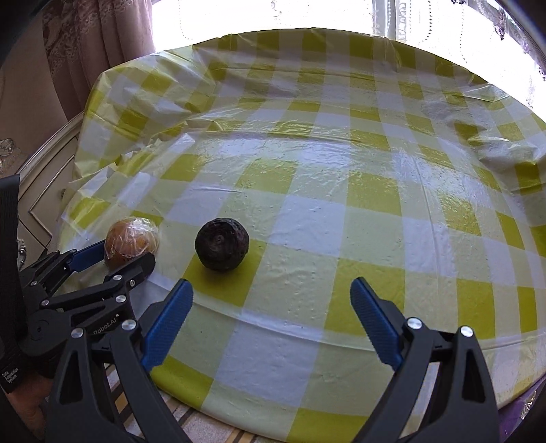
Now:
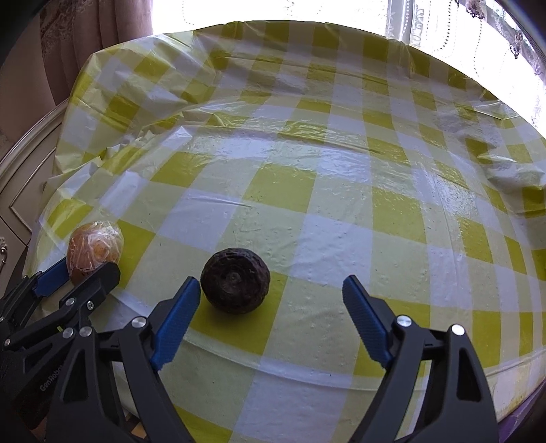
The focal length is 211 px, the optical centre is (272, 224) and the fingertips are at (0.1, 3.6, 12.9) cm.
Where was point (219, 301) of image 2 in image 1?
[208, 258]
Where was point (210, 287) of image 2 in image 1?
[201, 249]
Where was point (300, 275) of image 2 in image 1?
[277, 242]
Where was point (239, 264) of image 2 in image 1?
[223, 228]
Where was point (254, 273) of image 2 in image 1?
[234, 234]
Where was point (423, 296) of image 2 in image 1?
[397, 261]
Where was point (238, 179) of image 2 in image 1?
[232, 172]
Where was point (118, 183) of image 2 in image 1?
[132, 182]
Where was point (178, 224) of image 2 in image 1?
[182, 210]
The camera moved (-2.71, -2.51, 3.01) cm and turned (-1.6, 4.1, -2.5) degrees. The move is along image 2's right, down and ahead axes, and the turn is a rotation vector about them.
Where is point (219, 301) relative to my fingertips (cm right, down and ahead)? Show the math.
Same point in image 1: (208, 258)
Lens distortion: small
With the camera's turn undone = (208, 258) rotated by (1.6, -4.1, 2.5) degrees = (190, 250)
Disparity in y = 250 − 301 = -51 px
Pixels from centre = 250 − 224 = 26 px
Depth = (focal length × move down − pixels from centre × move ahead) ÷ disparity = (211 × (-2.51) − 26 × 3.01) ÷ (-51) = (-529.61 − 78.26) ÷ (-51) = -607.87 ÷ (-51) = 11.9 cm
Right of the camera ≈ -3.2 cm
Down from the camera ≈ 4.7 cm
Offset = (right, down, depth) − fingertips = (-3.2, 4.7, 11.9) − (0.1, 3.6, 12.9) = (-3.3, 1.1, -1.0) cm
Between the fingers? maybe
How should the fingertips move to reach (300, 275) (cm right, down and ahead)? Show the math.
Same point in image 1: (277, 242)
Lens distortion: small
With the camera's turn undone = (277, 242) rotated by (1.6, -4.1, 2.5) degrees = (261, 236)
Disparity in x = 261 − 300 = -39 px
Pixels from centre = 261 − 272 = -11 px
Depth = (focal length × move right − pixels from centre × move ahead) ÷ disparity = (211 × (-2.71) − (-11) × 3.01) ÷ (-39) = (-571.81 − (-33.11)) ÷ (-39) = -538.7 ÷ (-39) = 13.8 cm
Right of the camera = (x − centre x) × depth ÷ focal length = (300 − 272) × 13.8 ÷ 211 = 1.8 cm
Down from the camera = (y − centre y) × depth ÷ focal length = (275 − 224) × 13.8 ÷ 211 = 3.3 cm
Offset = (right, down, depth) − fingertips = (1.8, 3.3, 13.8) − (0.1, 3.6, 12.9) = (1.7, -0.3, 0.9) cm
Between the fingers? maybe
